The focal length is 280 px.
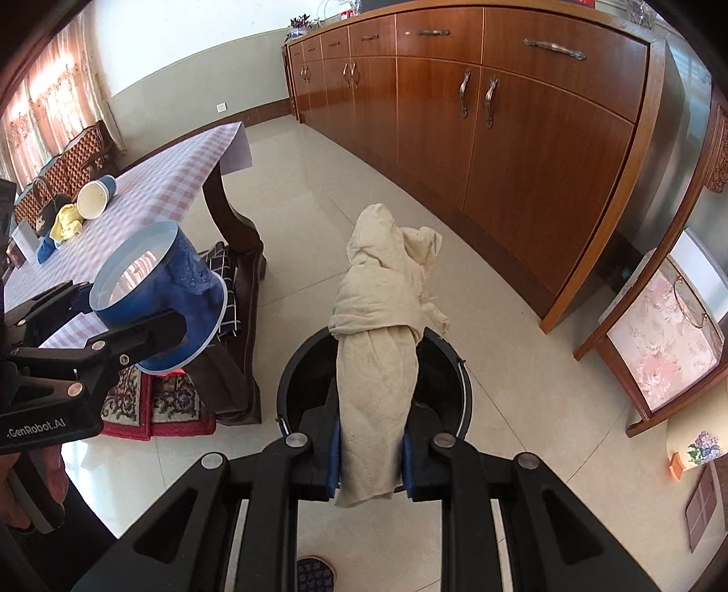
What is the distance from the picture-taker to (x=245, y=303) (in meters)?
0.623

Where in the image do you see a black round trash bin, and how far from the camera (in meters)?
(455, 378), 0.349 meters

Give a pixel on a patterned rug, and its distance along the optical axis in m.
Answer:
(150,401), 0.463 m

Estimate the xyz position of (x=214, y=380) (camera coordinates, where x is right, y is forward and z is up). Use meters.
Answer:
(-0.248, 0.399, -0.109)

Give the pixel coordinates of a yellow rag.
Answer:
(66, 223)

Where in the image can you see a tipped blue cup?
(96, 196)

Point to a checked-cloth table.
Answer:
(182, 182)

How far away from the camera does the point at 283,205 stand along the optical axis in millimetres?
1057

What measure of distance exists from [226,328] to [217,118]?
2.564 meters

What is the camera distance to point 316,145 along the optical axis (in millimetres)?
1477

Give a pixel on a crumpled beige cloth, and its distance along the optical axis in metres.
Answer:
(382,328), 0.106 metres

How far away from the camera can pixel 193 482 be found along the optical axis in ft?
0.175

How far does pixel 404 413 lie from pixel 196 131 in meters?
3.009

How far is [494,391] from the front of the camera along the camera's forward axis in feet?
1.846

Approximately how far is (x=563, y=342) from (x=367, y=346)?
74.1 cm

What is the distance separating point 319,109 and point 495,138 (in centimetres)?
140.7

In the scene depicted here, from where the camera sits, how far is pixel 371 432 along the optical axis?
8.5 cm

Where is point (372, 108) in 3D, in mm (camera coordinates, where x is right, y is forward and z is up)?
(24, 922, 843)

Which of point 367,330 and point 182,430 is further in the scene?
point 182,430

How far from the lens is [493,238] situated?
719 millimetres

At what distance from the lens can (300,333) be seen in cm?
68.1

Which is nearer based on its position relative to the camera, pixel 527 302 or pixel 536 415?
pixel 536 415

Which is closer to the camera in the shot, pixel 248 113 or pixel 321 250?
pixel 321 250
